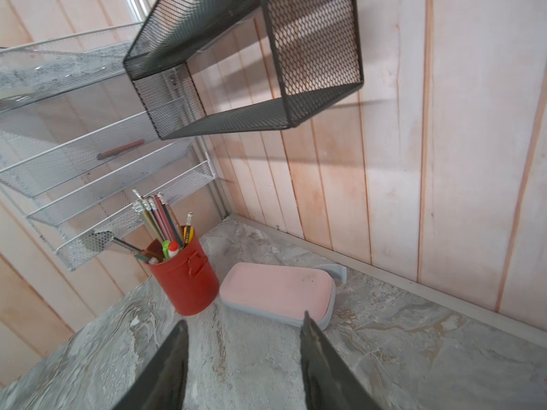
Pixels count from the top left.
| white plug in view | No |
| the pink case @ (278, 294) ↔ the spot at pixel (198, 139) distance | 40.4 centimeters |
